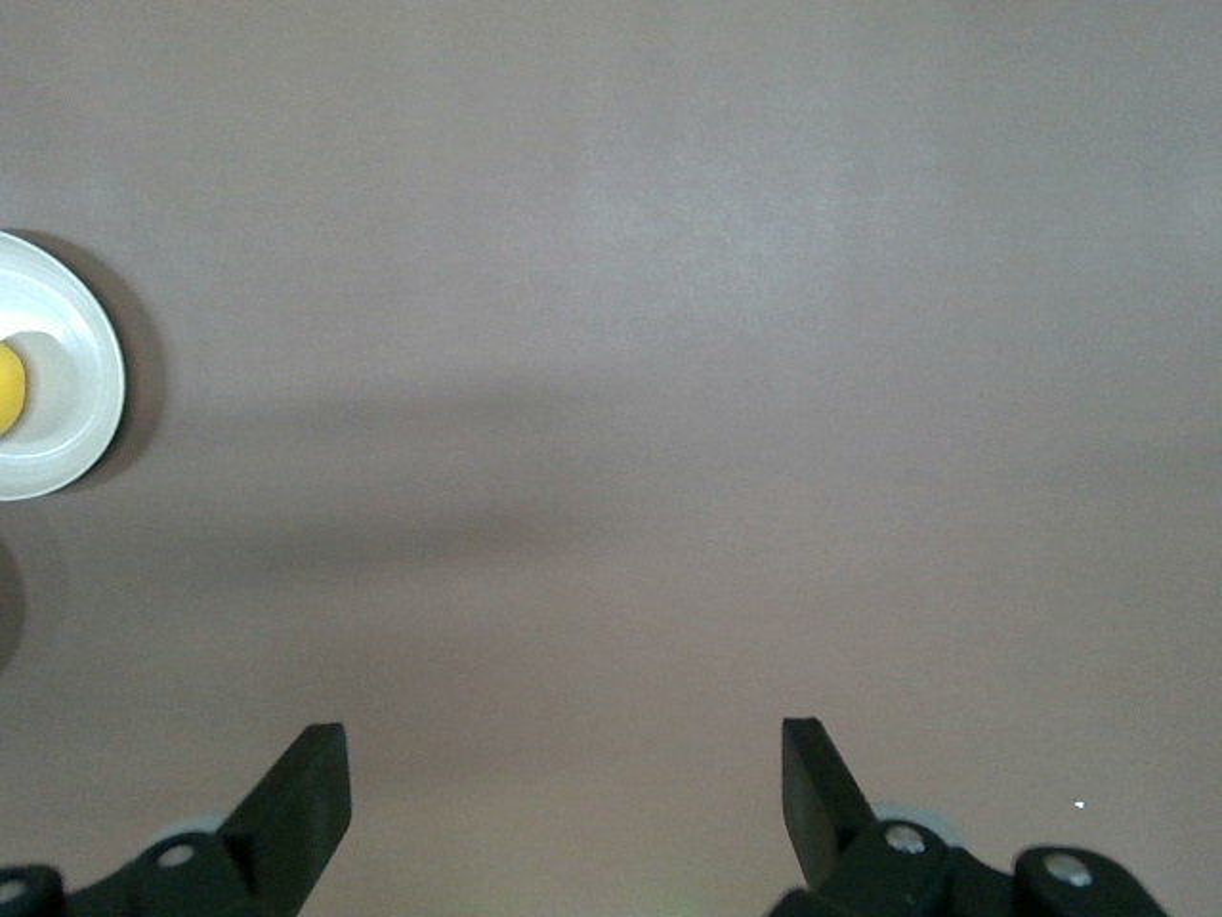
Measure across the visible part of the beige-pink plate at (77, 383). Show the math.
True span ≈ 16.3 cm
Edges: (63, 262), (63, 488)
Span in pixels = 488 − 262 = 226 px
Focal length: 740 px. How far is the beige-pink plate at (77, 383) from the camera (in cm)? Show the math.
Depth = focal length × true span / span in pixels = 740 × 16.3 / 226 = 53.4 cm
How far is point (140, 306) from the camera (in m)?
0.54
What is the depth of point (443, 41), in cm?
51.7
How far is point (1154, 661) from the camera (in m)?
0.63
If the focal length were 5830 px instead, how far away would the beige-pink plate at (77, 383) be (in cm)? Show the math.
Depth = focal length × true span / span in pixels = 5830 × 16.3 / 226 = 420.5 cm
